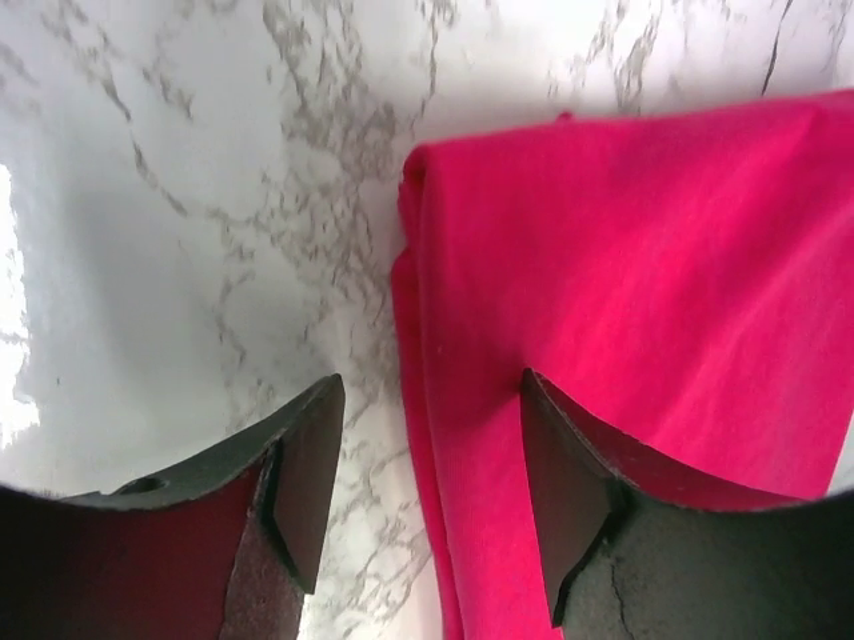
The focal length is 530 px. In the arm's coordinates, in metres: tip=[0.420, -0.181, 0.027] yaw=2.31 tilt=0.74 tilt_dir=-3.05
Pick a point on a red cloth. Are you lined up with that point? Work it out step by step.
Red cloth: at (659, 263)
Going straight down, the gripper lands at: (428, 387)
Gap right in the picture ≈ 0.082 m
Gap up in the picture ≈ 0.029 m
Picture right, in the arm's axes = (cos(yaw), sin(yaw)) = (cos(2.31), sin(2.31)) = (-0.674, 0.739)
Picture up, in the arm's axes = (-sin(yaw), cos(yaw)) = (-0.739, -0.674)
Move = gap right · picture right + gap up · picture up = 0.082 · (-0.674, 0.739) + 0.029 · (-0.739, -0.674) = (-0.077, 0.041) m
Goal = tip + move = (0.420, -0.181) + (-0.077, 0.041) = (0.343, -0.140) m
Length of the move = √((-0.077)² + 0.041²) = 0.087 m
Lined up (within 0.02 m)? 0.087 ≥ 0.02, so no
